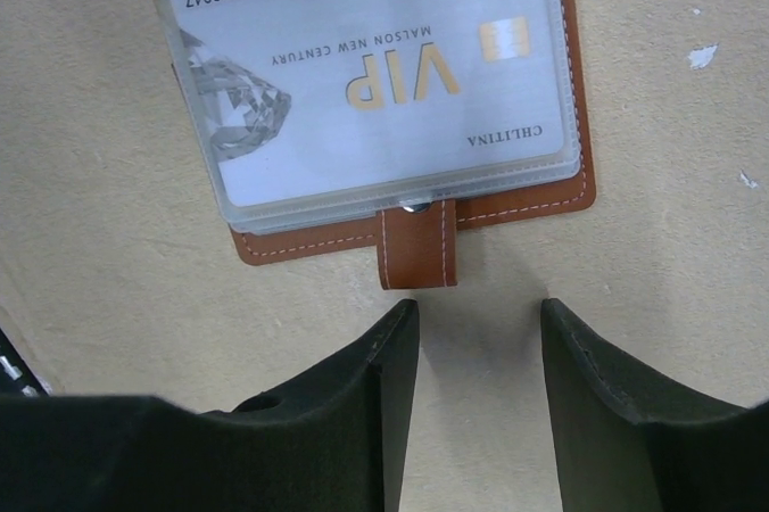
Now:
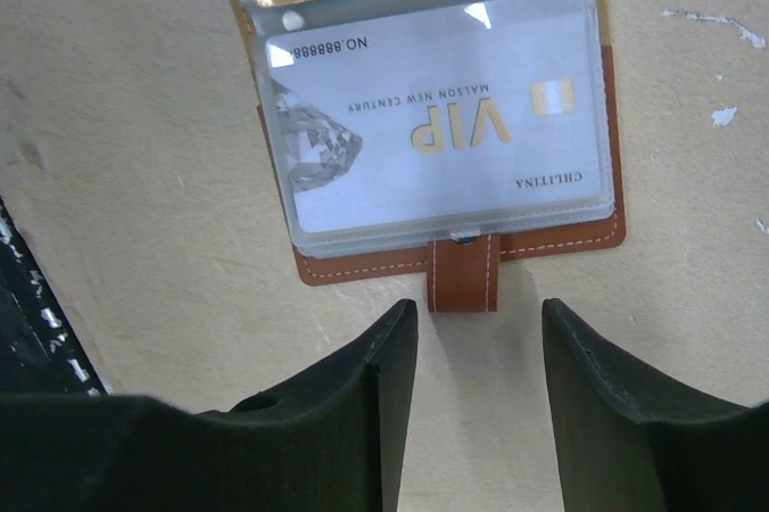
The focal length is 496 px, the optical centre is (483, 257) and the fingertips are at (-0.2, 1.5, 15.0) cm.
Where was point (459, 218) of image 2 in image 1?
[407, 183]
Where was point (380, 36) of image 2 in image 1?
out of view
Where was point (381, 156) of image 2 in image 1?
[314, 115]
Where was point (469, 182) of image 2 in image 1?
[415, 142]
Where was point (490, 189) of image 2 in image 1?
[440, 148]
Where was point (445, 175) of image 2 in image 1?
[388, 135]
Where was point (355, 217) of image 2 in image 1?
[290, 187]
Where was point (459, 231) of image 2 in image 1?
[408, 198]
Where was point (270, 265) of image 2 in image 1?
[208, 245]
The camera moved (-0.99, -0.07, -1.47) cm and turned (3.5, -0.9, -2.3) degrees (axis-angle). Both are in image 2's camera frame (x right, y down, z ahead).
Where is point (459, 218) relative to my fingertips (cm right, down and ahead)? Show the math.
In image 1: (407, 183)
Lens distortion: small
With the camera's turn undone = (407, 183) rotated by (-3.5, 0.9, 2.3) degrees = (418, 211)
Disparity in x = 418 - 459 = -41 px
Pixels from centre = 418 - 483 = -65 px
Depth = (focal length * move right - pixels from centre * move ahead) / disparity = (496 * (-0.99) - (-65) * (-1.47)) / (-41) = (-491.04 - 95.55) / (-41) = -586.59 / (-41) = 14.3 cm
Right of the camera = (x - centre x) * depth / focal length = (459 - 483) * 14.3 / 496 = -0.7 cm
Down from the camera = (y - centre y) * depth / focal length = (218 - 257) * 14.3 / 496 = -1.1 cm
Offset = (right, down, depth) - fingertips = (-0.7, -1.1, 14.3) - (-0.2, 1.5, 15.0) = (-0.5, -2.6, -0.7) cm
Would closing now pinch that exact spot? no
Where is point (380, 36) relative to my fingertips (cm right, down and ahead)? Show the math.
In image 1: out of view, so can't triangulate
Estimated depth ≈ 13.2 cm
Right of the camera = (x - centre x) * depth / focal length = (380 - 483) * 13.2 / 496 = -2.7 cm
Down from the camera = (y - centre y) * depth / focal length = (36 - 257) * 13.2 / 496 = -5.9 cm
Offset = (right, down, depth) - fingertips = (-2.7, -5.9, 13.2) - (-0.2, 1.5, 15.0) = (-2.5, -7.4, -1.8) cm
Would closing now pinch that exact spot? no
